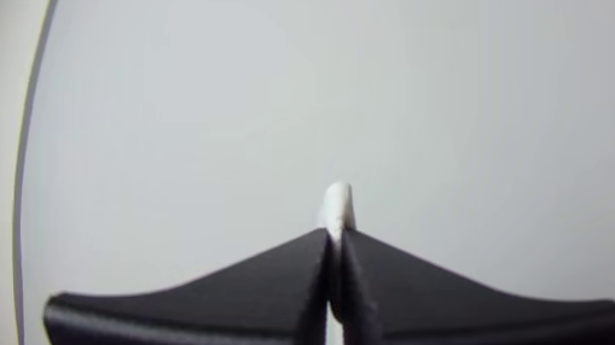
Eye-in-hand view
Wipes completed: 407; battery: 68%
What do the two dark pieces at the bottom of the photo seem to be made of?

They look like black plastic or rubber.

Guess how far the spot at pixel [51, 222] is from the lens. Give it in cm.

About 67.6 centimeters

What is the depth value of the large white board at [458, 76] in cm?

About 52.7 centimeters

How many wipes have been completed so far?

So far, 407 wipes have been completed.

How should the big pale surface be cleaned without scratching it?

Wipe gently with a soft cloth

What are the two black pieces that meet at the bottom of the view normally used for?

Gripping and holding things

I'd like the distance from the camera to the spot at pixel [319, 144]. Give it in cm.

About 56.7 centimeters

